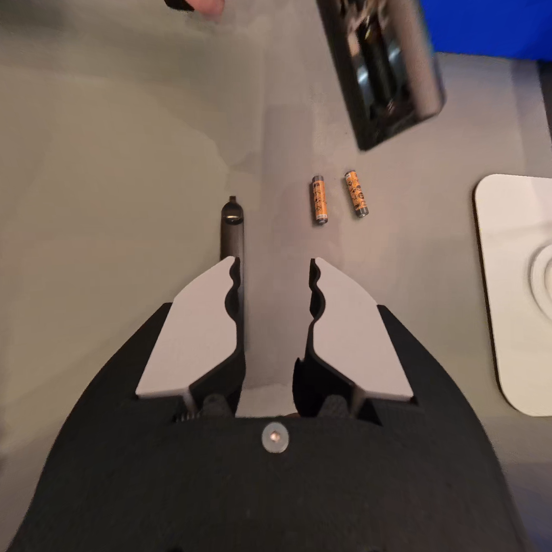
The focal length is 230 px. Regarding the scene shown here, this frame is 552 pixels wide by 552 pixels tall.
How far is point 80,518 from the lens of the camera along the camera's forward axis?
39mm

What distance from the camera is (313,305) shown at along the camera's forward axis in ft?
0.349

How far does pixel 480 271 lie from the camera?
0.222 meters

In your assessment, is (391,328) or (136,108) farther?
(136,108)

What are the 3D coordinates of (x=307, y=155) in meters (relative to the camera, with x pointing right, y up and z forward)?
(0.030, 0.116, 0.224)

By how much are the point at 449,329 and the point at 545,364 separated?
9.1 cm

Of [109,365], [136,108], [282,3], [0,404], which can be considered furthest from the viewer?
[282,3]

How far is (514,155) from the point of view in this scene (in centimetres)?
24.8

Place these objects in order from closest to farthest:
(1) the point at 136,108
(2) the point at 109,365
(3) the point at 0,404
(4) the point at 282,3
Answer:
1. (2) the point at 109,365
2. (3) the point at 0,404
3. (1) the point at 136,108
4. (4) the point at 282,3

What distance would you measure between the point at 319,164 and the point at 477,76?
222 mm

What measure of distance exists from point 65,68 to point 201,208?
18.3cm

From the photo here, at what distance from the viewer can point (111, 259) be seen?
0.190 m

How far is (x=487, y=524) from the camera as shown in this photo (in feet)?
0.136

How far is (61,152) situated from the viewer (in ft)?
0.654

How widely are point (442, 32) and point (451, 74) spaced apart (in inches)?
1.60

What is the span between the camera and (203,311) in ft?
0.287

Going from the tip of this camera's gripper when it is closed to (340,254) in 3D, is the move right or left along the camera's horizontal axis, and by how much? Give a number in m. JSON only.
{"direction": "right", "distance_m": 0.059}

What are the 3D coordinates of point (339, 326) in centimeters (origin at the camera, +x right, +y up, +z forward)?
(2.3, -1.8, 8.2)

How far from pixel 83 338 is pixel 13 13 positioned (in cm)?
31.0

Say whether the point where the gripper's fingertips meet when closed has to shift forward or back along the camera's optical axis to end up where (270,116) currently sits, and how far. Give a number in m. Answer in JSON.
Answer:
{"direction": "forward", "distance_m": 0.083}

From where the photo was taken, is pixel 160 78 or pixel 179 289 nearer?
pixel 179 289

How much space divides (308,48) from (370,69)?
180 millimetres

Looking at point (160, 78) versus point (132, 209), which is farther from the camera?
point (160, 78)

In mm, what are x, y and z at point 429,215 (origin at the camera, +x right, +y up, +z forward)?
(150, 59, 227)

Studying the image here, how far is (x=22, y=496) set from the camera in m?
0.157

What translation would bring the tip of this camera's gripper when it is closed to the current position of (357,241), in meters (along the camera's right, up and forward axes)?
(0.076, 0.023, 0.071)

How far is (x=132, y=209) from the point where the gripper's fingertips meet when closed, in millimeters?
143
